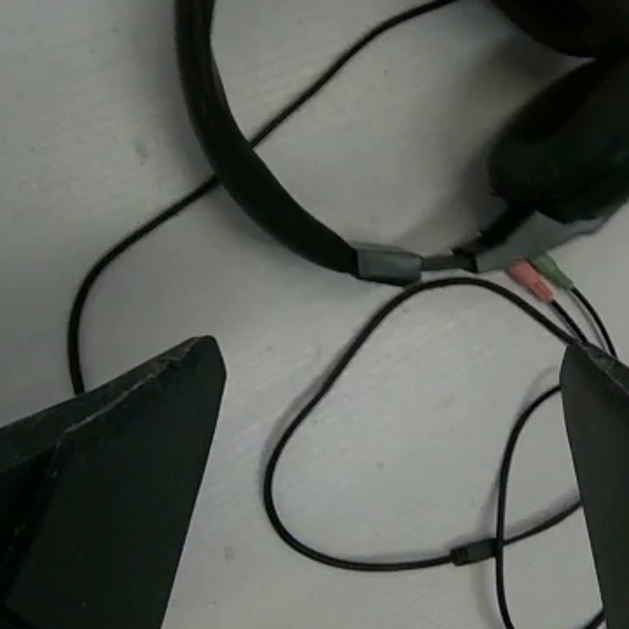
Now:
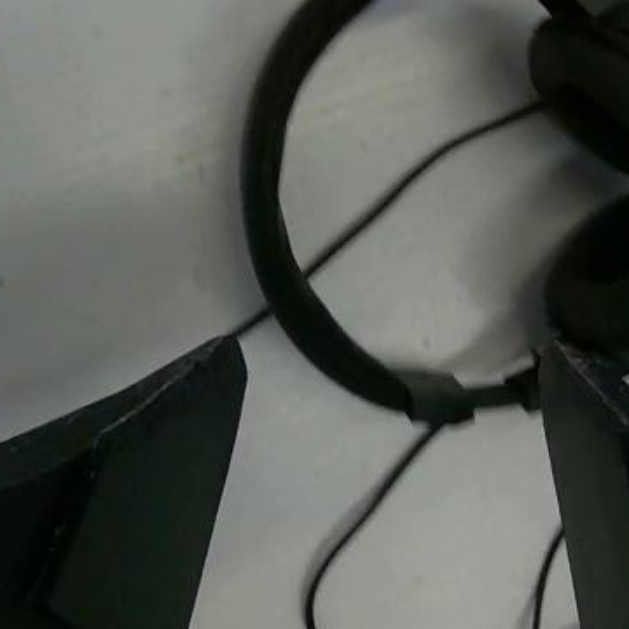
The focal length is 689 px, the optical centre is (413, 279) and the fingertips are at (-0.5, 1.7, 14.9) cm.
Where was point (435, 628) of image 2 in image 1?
[399, 514]
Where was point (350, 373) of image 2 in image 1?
[296, 235]
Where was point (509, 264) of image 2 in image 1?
[452, 146]
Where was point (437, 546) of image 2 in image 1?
[396, 428]
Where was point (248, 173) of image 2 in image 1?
[181, 39]
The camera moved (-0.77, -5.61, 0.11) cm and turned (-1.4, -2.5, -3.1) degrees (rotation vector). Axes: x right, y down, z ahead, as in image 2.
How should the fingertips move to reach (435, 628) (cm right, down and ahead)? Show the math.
Match in image 1: (399, 514)
Lens distortion: small
Corrected for the turn = (399, 514) rotated by (1.4, 2.5, 3.1) degrees = (417, 495)
Disparity in y = 495 - 628 = -133 px
Pixels from centre = 495 - 279 = 216 px
Depth = (focal length * move down - pixels from centre * move ahead) / disparity = (689 * (-5.61) - 216 * 0.11) / (-133) = (-3865.29 - 23.76) / (-133) = -3889.05 / (-133) = 29.2 cm
Right of the camera = (x - centre x) * depth / focal length = (435 - 413) * 29.2 / 689 = 0.9 cm
Down from the camera = (y - centre y) * depth / focal length = (628 - 279) * 29.2 / 689 = 14.8 cm
From the fingertips = (right, down, depth) - fingertips = (0.9, 14.8, 29.2) - (-0.5, 1.7, 14.9) = (1.4, 13.1, 14.3) cm
Would closing now pinch that exact spot? no
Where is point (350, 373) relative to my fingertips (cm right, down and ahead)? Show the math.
Match in image 1: (296, 235)
Lens distortion: small
Corrected for the turn = (296, 235) rotated by (1.4, 2.5, 3.1) degrees = (329, 213)
Disparity in y = 213 - 373 = -160 px
Pixels from centre = 213 - 279 = -66 px
Depth = (focal length * move down - pixels from centre * move ahead) / disparity = (689 * (-5.61) - (-66) * 0.11) / (-160) = (-3865.29 - (-7.26)) / (-160) = -3858.03 / (-160) = 24.1 cm
Right of the camera = (x - centre x) * depth / focal length = (350 - 413) * 24.1 / 689 = -2.2 cm
Down from the camera = (y - centre y) * depth / focal length = (373 - 279) * 24.1 / 689 = 3.3 cm
From the fingertips = (right, down, depth) - fingertips = (-2.2, 3.3, 24.1) - (-0.5, 1.7, 14.9) = (-1.7, 1.6, 9.2) cm
Would closing now pinch that exact spot? no
